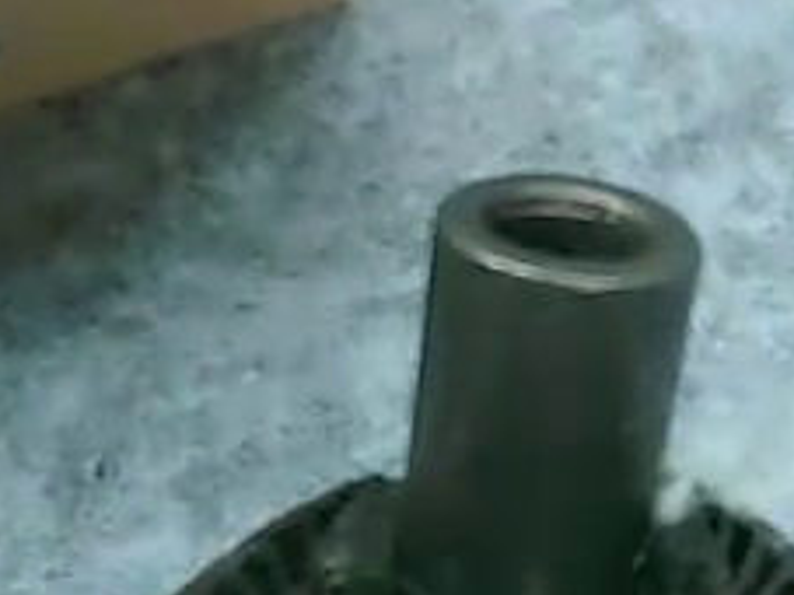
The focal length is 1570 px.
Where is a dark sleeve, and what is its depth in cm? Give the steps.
Location: (547, 400)
Edges: (415, 425), (663, 466)
Apparent size = √((663 - 415)² + (466 - 425)²) = 251 px
Real size ≈ 1.8 cm
Depth = focal length × real size / apparent size = 1570 × 1.8 / 251 = 11.3 cm
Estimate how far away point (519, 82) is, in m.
0.19
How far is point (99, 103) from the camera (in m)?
0.20
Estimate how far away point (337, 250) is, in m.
0.19
